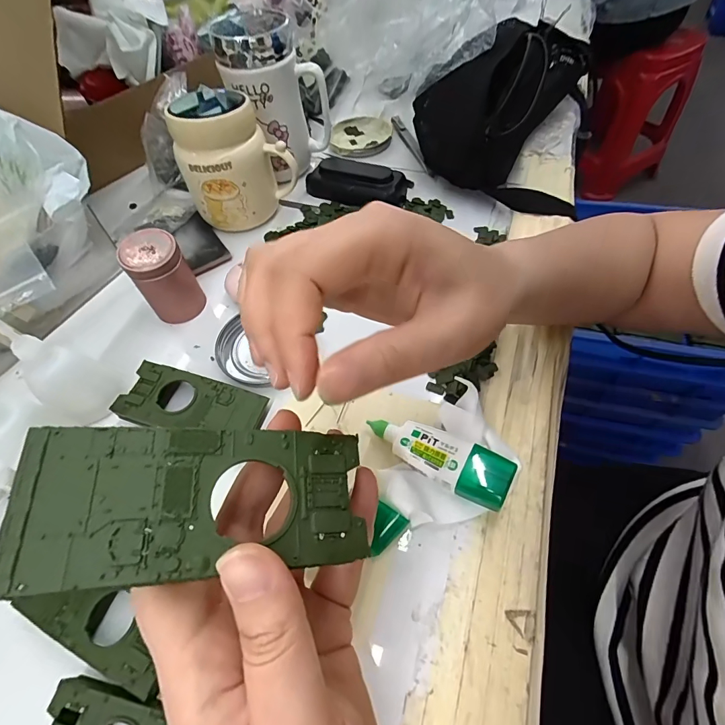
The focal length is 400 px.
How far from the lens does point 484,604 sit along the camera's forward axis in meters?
0.228

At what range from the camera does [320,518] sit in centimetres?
13.7

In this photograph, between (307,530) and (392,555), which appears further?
(392,555)

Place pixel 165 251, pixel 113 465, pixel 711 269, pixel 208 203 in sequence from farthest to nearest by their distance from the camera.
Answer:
pixel 208 203, pixel 165 251, pixel 711 269, pixel 113 465

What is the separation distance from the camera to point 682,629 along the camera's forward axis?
288mm

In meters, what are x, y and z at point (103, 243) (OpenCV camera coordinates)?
(-0.242, -0.111, 0.372)

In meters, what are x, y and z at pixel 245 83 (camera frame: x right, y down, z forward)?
(-0.110, -0.261, 0.374)

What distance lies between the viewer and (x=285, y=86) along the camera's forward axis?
0.387 m

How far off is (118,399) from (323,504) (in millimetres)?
225

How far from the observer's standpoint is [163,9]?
464mm

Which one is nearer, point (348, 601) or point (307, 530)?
point (307, 530)

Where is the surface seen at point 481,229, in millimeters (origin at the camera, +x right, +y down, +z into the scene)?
(120, -133, 401)

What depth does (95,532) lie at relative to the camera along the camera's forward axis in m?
0.113

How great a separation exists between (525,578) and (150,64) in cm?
62.1

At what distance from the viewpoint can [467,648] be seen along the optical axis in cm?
21.8

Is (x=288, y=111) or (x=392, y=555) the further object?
(x=288, y=111)

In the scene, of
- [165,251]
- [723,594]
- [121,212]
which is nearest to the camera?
[723,594]

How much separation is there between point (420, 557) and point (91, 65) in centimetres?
58.6

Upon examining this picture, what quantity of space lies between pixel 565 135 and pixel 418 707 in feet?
1.897

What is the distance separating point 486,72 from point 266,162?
0.768ft

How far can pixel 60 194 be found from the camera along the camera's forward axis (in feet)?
1.060

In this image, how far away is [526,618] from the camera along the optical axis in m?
0.223

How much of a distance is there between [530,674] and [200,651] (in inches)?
7.24
